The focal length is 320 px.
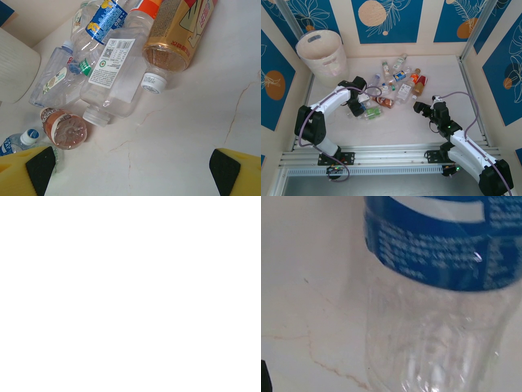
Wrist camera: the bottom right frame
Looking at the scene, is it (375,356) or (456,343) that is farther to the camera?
(375,356)

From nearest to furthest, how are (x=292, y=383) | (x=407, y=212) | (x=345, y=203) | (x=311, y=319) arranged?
(x=407, y=212)
(x=345, y=203)
(x=311, y=319)
(x=292, y=383)

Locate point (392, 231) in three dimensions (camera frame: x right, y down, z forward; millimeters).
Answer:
(0, -19, 96)

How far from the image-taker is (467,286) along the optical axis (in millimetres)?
97

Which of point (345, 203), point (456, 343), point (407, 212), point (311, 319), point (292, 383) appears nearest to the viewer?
point (407, 212)

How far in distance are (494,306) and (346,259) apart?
0.282 feet

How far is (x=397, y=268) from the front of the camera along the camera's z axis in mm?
103

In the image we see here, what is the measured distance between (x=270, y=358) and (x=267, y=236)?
0.366ft

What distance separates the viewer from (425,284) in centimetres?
10.1

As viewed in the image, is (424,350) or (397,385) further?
(397,385)

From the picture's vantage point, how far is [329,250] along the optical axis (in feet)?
0.596

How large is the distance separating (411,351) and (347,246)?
81mm

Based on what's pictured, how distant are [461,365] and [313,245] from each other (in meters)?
0.117

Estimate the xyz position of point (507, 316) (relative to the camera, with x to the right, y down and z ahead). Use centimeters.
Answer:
(6.4, 1.2, 17.2)

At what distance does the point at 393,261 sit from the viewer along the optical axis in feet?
0.336

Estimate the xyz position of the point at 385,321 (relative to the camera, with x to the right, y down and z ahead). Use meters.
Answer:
(-0.003, 0.017, 0.201)

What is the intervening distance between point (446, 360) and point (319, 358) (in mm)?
95

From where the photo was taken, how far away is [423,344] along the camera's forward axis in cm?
20.3

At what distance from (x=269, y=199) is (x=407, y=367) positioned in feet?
0.445

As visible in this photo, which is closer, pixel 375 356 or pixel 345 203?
pixel 345 203

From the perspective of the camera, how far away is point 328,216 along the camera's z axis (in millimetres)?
169

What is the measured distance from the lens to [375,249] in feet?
0.357

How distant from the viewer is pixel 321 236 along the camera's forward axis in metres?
0.177
